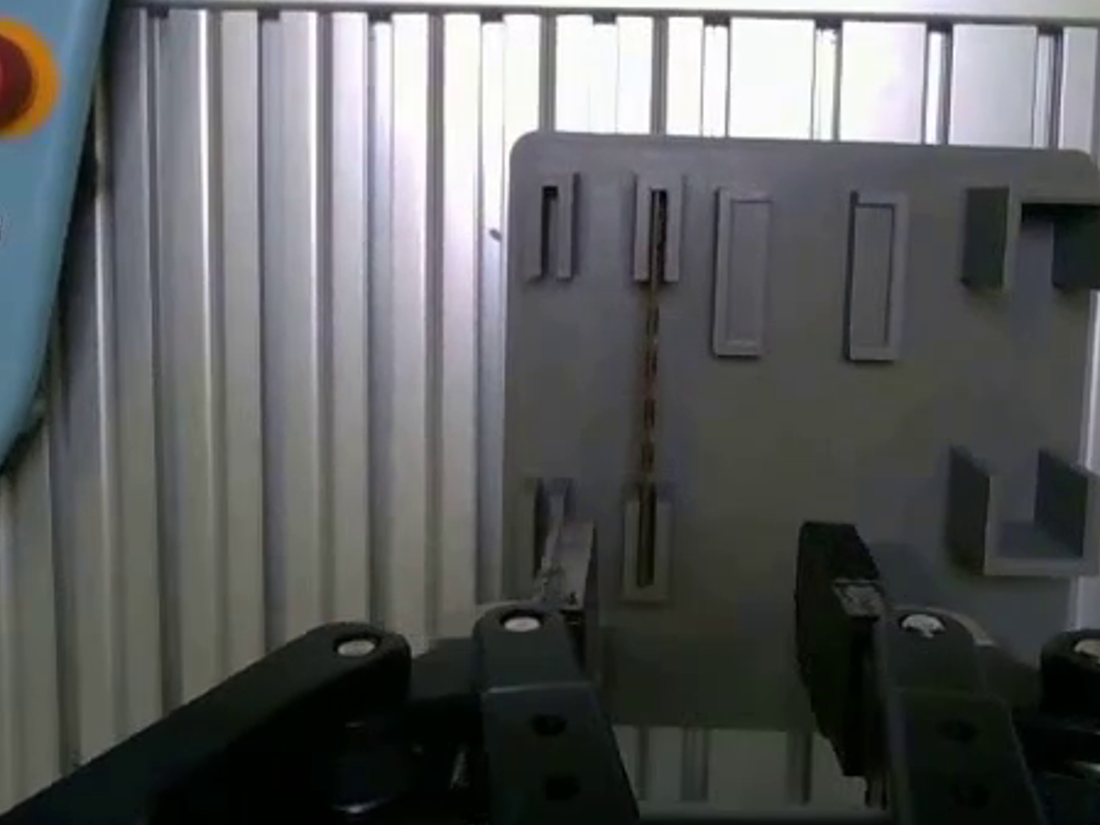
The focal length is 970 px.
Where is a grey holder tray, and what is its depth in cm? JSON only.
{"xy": [878, 307], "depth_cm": 33.5}
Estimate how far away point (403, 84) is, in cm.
34.4
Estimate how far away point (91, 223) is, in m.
0.349
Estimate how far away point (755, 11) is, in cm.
34.1
